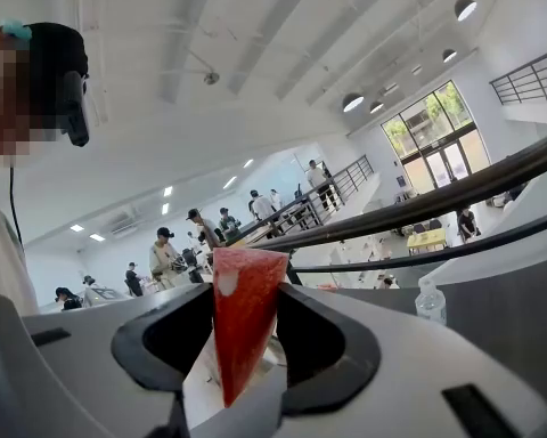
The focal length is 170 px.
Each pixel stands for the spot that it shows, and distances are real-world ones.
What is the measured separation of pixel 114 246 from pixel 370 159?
10.460 m

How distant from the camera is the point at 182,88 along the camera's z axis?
6.874 feet

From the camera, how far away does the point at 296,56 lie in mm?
2812

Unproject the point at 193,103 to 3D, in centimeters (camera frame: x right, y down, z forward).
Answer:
(-143.5, -214.2, 254.9)

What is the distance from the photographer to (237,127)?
306.6cm

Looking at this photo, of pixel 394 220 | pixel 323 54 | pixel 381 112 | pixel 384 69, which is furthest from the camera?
pixel 381 112

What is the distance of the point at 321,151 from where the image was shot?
16.355 ft

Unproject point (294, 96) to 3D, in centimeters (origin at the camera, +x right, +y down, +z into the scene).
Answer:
(68.1, -334.6, 412.6)

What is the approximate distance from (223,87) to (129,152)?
222.5 centimetres

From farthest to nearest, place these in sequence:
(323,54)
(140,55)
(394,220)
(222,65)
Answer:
(323,54), (222,65), (140,55), (394,220)

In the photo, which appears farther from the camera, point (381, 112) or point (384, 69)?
point (381, 112)

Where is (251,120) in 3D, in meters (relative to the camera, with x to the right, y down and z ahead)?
(-0.430, -2.109, 3.322)

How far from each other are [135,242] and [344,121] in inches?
376.12

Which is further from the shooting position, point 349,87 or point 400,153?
point 400,153

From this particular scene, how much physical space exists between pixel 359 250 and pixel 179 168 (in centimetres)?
467.6

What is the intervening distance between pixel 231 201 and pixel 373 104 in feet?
19.723

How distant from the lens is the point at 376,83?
4469mm

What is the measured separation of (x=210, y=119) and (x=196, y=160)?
0.954 metres

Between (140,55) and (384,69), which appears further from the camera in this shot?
(384,69)

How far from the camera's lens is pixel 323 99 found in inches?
189.34

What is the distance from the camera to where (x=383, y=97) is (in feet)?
15.376

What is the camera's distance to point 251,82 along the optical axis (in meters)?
3.013

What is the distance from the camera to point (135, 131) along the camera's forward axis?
6.099 ft
